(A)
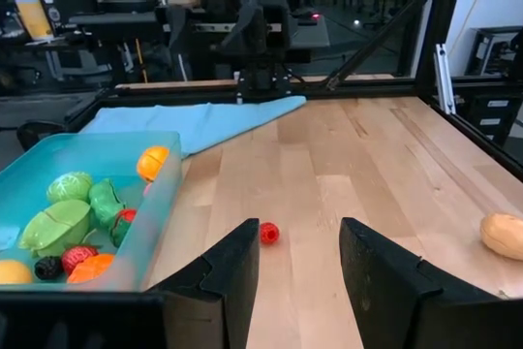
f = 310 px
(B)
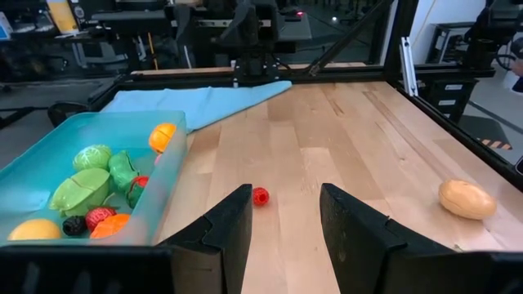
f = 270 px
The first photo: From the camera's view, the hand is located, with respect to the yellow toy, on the right.
